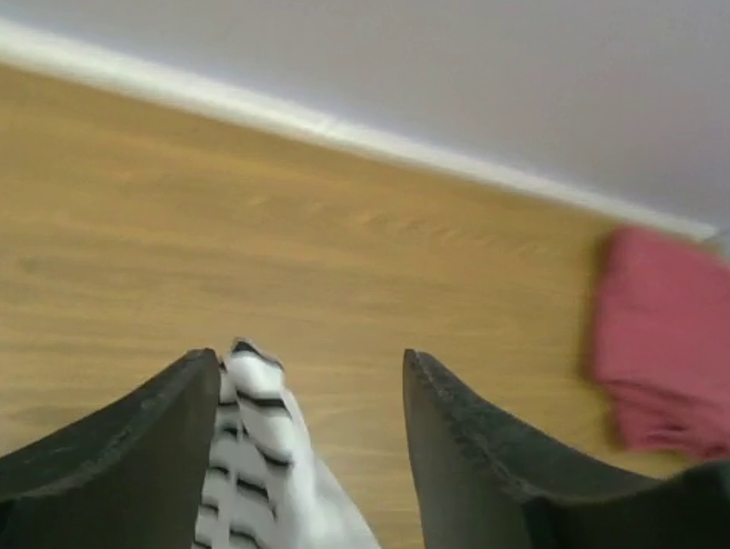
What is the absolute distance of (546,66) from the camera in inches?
17.76

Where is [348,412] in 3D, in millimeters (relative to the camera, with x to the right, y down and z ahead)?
(-13, 104, 449)

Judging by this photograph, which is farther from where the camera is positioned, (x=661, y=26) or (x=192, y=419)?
(x=661, y=26)

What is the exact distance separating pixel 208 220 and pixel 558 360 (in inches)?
13.70

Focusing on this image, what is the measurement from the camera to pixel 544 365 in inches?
22.16

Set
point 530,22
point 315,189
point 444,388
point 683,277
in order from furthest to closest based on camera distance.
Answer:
point 683,277 → point 315,189 → point 530,22 → point 444,388

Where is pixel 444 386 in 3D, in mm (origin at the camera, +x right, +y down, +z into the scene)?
(15, 21, 114)

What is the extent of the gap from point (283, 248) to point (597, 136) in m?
0.298

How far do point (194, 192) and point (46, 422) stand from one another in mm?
187

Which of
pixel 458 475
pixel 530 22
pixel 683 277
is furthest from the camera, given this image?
pixel 683 277

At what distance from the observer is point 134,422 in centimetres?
9.5

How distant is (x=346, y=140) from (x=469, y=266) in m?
0.157

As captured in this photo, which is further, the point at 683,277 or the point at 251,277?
the point at 683,277

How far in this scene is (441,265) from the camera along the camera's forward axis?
536 millimetres

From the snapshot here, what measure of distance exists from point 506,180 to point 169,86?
0.328 meters

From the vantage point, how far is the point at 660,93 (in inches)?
19.08

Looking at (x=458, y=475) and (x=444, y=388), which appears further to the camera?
(x=444, y=388)

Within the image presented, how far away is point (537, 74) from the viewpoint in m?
0.459

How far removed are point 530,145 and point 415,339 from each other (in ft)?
0.688

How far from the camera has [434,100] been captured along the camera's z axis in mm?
487

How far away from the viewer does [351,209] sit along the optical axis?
1.659ft

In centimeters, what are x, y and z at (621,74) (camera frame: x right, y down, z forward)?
(19.1, -14.9, 46.2)

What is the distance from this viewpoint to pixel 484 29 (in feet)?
1.351
